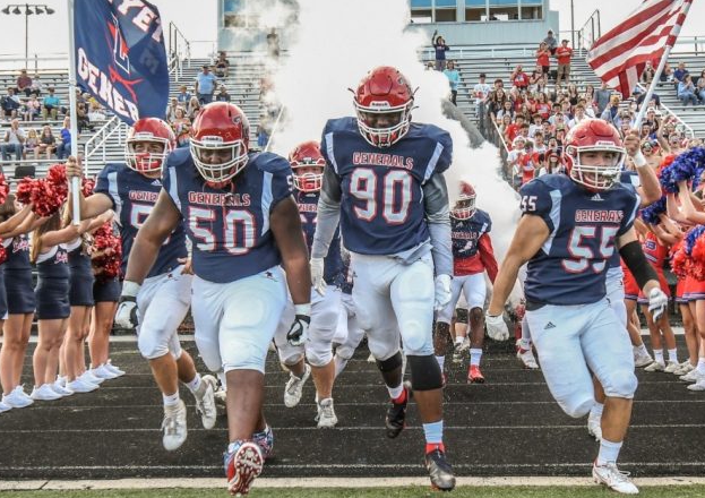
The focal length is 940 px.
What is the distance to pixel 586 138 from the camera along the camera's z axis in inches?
224

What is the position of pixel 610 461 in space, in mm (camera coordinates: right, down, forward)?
(1523, 1251, 5608)

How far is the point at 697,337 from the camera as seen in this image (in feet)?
33.3

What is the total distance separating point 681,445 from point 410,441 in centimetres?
194

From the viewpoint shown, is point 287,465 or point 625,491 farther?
point 287,465

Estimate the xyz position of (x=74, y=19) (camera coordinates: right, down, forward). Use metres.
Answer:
(-2.85, -2.35, 9.63)

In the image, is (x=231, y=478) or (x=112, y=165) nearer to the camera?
(x=231, y=478)

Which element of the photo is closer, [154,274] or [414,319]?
[414,319]

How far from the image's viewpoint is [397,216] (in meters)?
5.96

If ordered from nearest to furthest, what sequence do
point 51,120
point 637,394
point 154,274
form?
point 154,274
point 637,394
point 51,120

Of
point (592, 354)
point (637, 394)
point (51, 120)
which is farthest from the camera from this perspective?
point (51, 120)

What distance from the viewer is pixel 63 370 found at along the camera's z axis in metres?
10.2

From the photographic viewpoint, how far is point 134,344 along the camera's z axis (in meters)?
13.9

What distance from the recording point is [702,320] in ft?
30.0

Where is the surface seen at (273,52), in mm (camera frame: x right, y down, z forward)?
(-2373, -5880, 28115)

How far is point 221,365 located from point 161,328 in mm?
756

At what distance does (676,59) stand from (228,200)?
27.6 metres

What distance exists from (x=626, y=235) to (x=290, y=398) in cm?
339

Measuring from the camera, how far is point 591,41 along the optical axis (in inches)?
1269

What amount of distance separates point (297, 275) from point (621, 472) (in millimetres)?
2299

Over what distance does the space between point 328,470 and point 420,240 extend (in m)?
1.62

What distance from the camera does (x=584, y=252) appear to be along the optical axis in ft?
18.9

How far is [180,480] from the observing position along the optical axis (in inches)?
237
